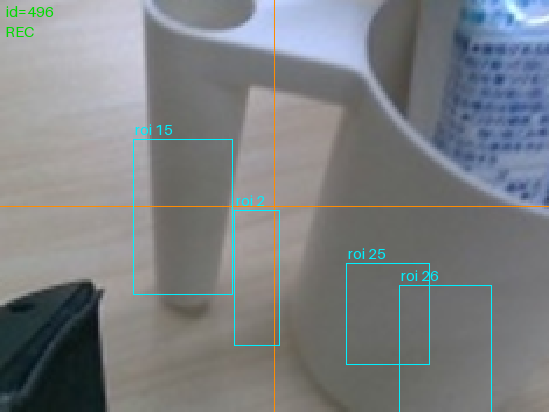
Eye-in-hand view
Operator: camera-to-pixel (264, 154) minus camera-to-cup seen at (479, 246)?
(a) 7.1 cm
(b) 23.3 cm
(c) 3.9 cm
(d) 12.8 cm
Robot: d
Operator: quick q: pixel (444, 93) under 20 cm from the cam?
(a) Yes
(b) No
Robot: a
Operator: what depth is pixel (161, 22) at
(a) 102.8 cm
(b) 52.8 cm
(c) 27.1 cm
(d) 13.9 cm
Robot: d
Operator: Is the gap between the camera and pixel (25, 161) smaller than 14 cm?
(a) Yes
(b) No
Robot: b
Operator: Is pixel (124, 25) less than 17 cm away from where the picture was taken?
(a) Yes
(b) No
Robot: b
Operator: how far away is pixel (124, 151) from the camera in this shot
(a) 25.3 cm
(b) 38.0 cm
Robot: a
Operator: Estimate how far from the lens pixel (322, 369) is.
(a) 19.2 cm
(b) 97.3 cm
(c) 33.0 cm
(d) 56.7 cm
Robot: a
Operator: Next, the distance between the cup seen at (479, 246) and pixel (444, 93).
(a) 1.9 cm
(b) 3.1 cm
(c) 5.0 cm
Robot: b
